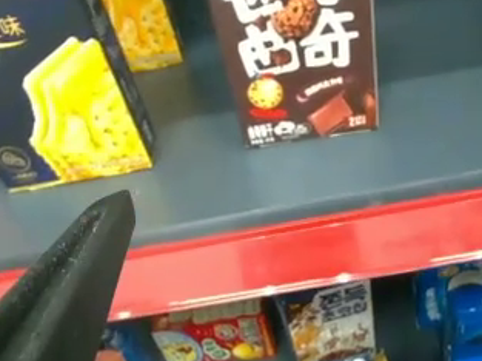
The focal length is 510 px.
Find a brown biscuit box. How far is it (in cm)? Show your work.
Pixel: (291, 0)
Endpoints: (223, 51), (373, 42)
Span in pixels = sqrt((373 - 223)^2 + (51 - 42)^2) = 150 px
True span: about 8.8 cm
Depth = focal length * true span / span in pixels = 510 * 8.8 / 150 = 29.9 cm
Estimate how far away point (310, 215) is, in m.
0.295
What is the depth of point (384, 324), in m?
0.692
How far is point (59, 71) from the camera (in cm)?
29.0
